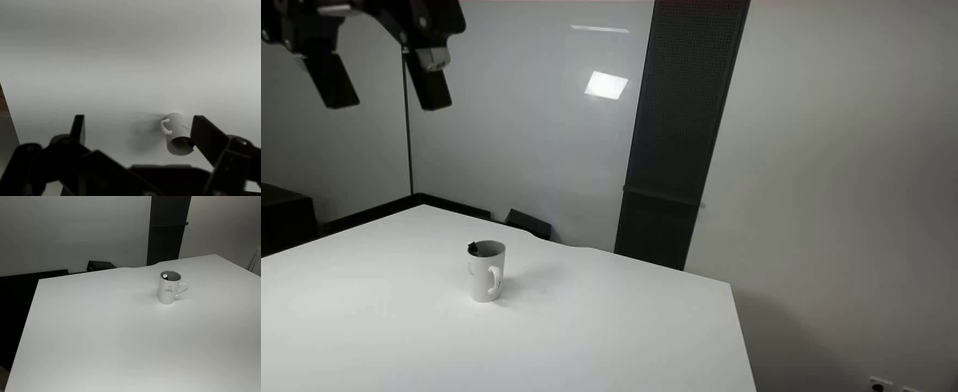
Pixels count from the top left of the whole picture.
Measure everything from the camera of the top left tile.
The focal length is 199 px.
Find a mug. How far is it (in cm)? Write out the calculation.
Location: (174, 126)
Edge pixels: (169, 113), (183, 155)
Size in the image = sqrt((183 - 169)**2 + (155 - 113)**2) = 44 px
Actual size ~ 14.4 cm
Depth = focal length * actual size / size in the image = 199 * 14.4 / 44 = 65.1 cm
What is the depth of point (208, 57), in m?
0.58
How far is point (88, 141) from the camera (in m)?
0.83
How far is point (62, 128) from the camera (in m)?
0.81
